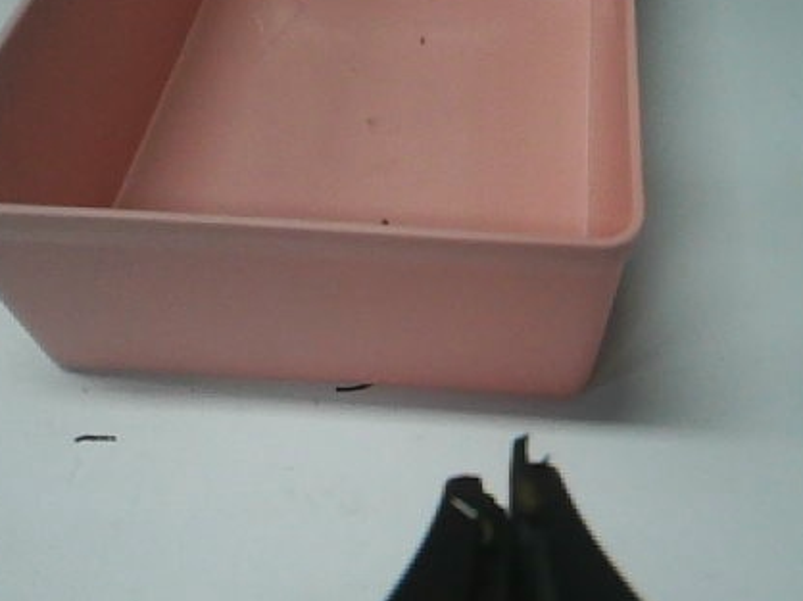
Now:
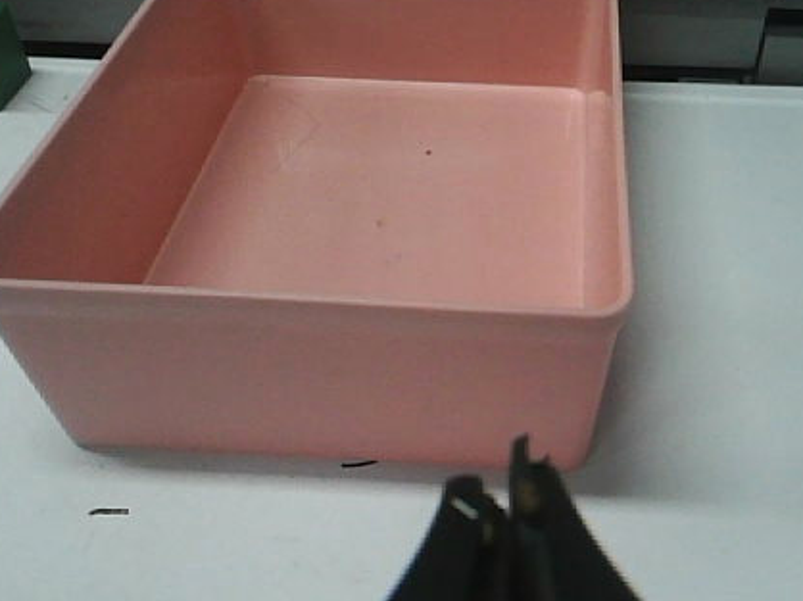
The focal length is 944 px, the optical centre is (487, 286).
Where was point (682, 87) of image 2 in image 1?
out of view
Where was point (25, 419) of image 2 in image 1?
[3, 338]
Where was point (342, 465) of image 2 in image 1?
[337, 389]
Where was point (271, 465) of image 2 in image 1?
[262, 388]
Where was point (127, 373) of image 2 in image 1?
[105, 300]
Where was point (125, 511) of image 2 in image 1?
[113, 438]
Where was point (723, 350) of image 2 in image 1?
[734, 263]
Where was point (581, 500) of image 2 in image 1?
[583, 425]
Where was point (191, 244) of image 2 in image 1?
[169, 145]
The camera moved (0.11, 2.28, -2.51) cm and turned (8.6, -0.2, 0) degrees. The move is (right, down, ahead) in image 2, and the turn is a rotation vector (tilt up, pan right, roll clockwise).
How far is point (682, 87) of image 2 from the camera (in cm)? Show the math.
Same point in image 1: out of view, so can't triangulate
Depth by eye ≈ 61.3 cm
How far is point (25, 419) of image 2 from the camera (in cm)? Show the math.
Same point in image 1: (3, 338)
Lens distortion: small
Corrected for the turn = (3, 338) rotated by (-8.6, 0.2, 0) degrees = (-2, 482)
Shift in y = 482 − 419 = 63 px
Pixels from centre = 482 − 286 = 196 px
Depth = (focal length × move down − pixels from centre × move ahead) ÷ shift = (944 × 2.28 − 196 × (-2.51)) ÷ 63 = (2152.32 − (-491.96)) ÷ 63 = 2644.28 ÷ 63 = 42.0 cm
